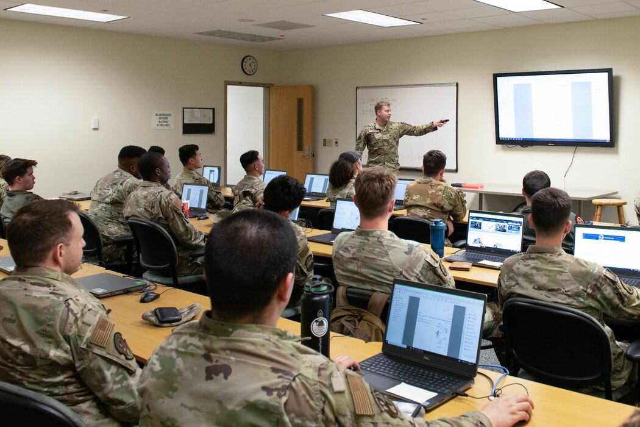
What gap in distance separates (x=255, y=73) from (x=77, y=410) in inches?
351

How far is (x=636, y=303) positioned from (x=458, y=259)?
1.42 m

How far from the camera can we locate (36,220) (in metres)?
1.98

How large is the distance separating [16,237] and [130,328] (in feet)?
2.28

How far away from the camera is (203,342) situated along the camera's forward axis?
1265 mm

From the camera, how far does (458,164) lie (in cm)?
851

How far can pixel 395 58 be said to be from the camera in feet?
29.6

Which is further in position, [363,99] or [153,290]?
[363,99]

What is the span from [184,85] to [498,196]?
16.0 ft

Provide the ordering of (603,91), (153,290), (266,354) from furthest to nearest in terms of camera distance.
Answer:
(603,91), (153,290), (266,354)

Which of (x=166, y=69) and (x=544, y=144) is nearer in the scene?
(x=544, y=144)

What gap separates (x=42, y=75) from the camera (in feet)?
25.4

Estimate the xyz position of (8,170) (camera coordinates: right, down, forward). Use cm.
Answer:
(-265, -37, 522)

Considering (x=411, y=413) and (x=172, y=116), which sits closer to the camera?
(x=411, y=413)

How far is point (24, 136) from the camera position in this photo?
7660 millimetres

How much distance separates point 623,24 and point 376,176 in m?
5.53

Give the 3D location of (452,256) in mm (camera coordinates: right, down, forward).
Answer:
(848, 275, 3920)

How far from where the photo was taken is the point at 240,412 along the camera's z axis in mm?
1191

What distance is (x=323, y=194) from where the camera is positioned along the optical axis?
286 inches

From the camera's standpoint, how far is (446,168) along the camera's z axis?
337 inches

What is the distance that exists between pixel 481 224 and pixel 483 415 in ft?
8.36

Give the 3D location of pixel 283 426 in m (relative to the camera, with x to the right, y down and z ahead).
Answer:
(-0.07, 0.41, 1.17)

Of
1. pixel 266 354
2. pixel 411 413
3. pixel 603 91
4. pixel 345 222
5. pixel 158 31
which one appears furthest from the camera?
pixel 158 31
